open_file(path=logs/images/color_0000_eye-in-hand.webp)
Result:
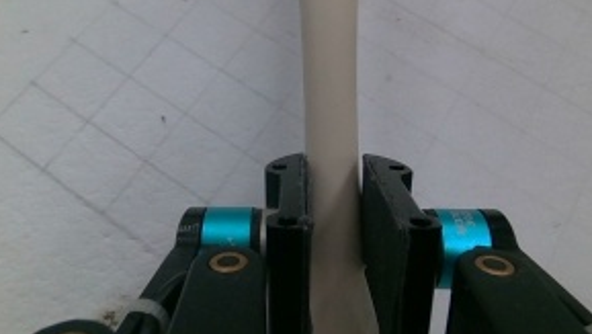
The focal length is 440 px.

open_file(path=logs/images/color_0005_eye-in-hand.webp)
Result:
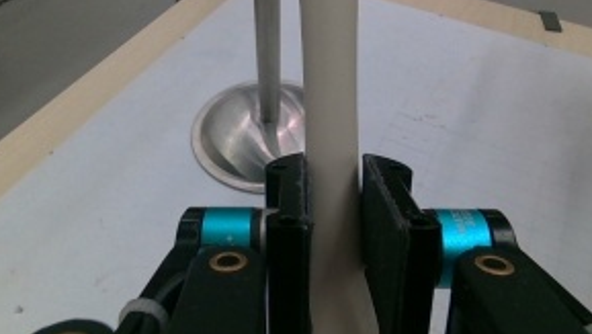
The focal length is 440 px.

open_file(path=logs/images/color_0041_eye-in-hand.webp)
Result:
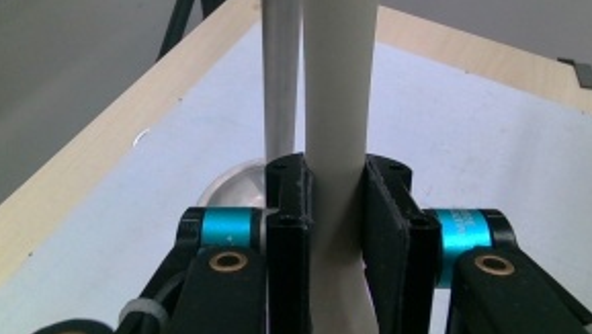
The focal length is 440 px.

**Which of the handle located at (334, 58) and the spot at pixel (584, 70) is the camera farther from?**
spot at pixel (584, 70)

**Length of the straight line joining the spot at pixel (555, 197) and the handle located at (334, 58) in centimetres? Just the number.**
40

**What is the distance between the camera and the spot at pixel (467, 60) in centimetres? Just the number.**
55

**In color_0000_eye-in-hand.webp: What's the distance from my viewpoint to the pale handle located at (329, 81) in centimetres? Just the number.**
9

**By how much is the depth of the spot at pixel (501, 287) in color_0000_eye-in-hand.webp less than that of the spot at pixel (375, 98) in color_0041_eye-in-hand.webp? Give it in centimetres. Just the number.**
42

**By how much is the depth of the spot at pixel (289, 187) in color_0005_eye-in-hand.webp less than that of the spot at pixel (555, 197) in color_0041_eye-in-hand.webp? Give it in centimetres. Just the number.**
32

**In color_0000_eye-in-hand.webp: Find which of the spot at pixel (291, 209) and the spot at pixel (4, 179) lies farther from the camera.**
spot at pixel (4, 179)

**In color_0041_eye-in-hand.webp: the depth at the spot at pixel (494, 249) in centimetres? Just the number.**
7

